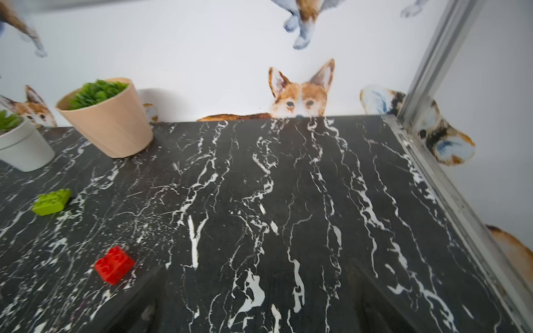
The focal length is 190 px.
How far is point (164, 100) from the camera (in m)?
0.514
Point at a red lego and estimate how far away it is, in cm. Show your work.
Pixel: (115, 264)
Opposite edges: (104, 256), (124, 275)
Apparent size = sqrt((124 - 104)^2 + (275 - 256)^2) = 28 px
Actual size ≈ 3.5 cm
Distance from the camera = focal length * actual size / apparent size = 190 * 3.5 / 28 = 23.8 cm
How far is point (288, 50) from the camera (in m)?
0.408
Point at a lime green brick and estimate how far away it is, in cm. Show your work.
Pixel: (50, 202)
Opposite edges: (49, 193), (54, 212)
Apparent size = sqrt((54 - 49)^2 + (212 - 193)^2) = 20 px
Actual size ≈ 3.6 cm
Distance from the camera = focal length * actual size / apparent size = 190 * 3.6 / 20 = 34.2 cm
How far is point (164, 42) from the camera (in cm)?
42.1
